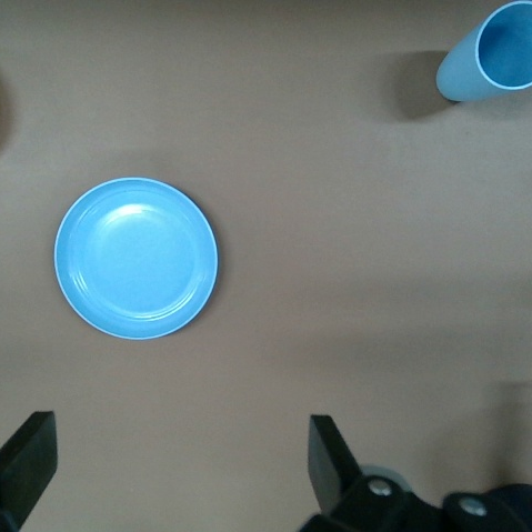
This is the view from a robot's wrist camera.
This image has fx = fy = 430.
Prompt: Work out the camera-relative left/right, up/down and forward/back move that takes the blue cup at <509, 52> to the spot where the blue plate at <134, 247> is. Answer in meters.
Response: left 0.415, then down 0.206, then forward 0.076

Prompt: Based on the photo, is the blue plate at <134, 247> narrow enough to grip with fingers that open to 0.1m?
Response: No.

